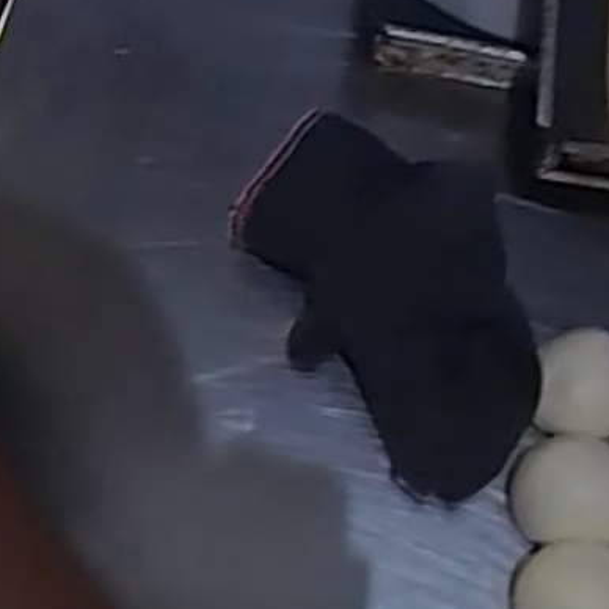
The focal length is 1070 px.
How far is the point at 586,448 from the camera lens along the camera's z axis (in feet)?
1.271

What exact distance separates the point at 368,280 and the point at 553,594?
13.5 centimetres

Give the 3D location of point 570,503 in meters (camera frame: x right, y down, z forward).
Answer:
(0.094, 0.070, 0.381)

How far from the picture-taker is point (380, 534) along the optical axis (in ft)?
1.273

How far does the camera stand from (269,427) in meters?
0.409

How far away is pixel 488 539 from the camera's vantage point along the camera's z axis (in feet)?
1.263

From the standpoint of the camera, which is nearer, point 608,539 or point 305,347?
point 608,539

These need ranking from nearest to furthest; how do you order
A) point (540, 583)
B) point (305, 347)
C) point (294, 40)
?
point (540, 583), point (305, 347), point (294, 40)

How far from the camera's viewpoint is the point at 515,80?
47.6cm

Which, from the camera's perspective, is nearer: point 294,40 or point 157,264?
point 157,264

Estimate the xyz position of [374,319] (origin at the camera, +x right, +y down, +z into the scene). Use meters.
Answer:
(0.026, 0.006, 0.412)

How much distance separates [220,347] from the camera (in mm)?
421

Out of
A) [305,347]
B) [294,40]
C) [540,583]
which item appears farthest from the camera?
[294,40]

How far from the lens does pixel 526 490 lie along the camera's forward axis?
387 millimetres

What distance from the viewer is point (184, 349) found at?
41.8 centimetres

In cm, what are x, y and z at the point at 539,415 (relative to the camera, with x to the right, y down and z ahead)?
(8.6, 4.1, 39.7)

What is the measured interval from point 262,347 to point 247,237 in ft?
0.148

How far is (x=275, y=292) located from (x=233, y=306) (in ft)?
0.058

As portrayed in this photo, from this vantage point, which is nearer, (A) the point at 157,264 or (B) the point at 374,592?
(B) the point at 374,592

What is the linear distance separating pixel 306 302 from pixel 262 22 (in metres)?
0.376

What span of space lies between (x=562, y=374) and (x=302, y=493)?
0.343ft

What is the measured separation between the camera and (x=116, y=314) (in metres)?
0.419
